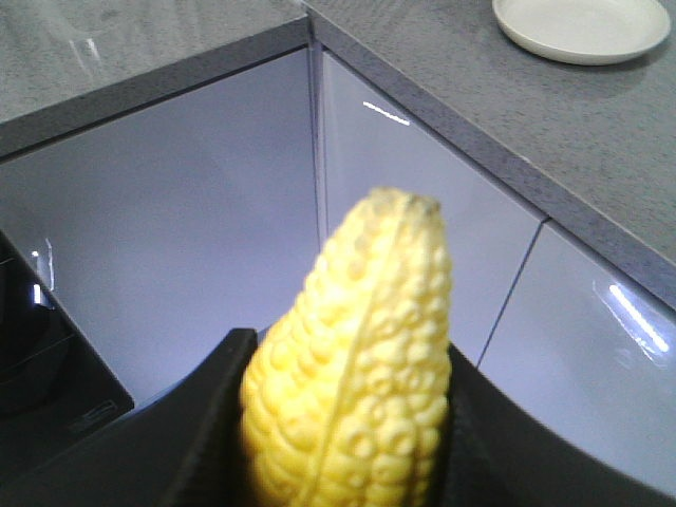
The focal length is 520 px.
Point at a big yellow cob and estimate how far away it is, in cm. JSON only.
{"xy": [345, 382], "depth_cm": 8.0}
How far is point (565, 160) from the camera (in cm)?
50.3
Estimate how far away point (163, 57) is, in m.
0.642
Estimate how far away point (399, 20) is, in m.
0.681
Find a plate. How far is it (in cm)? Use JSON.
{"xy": [583, 32], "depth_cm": 63.4}
